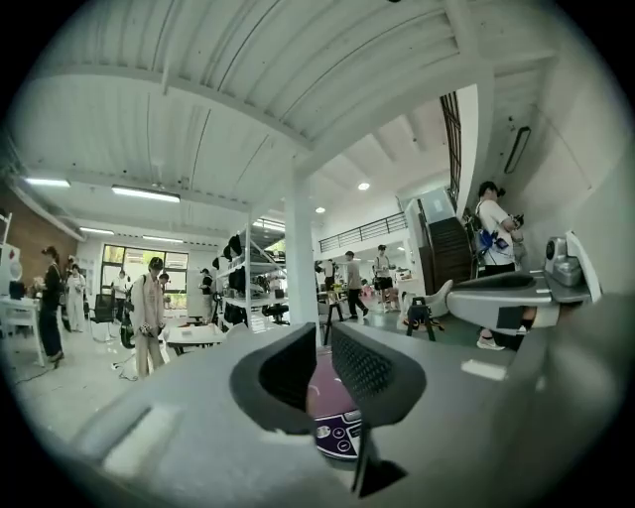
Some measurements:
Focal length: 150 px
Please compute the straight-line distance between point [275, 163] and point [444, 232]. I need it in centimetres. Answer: 501.9
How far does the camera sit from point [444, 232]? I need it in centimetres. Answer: 388.3
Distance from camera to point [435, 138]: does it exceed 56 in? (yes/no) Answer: Yes.
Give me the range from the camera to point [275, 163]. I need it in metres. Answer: 1.969
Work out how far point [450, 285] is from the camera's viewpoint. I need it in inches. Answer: 39.7
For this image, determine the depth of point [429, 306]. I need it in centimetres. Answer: 93.6
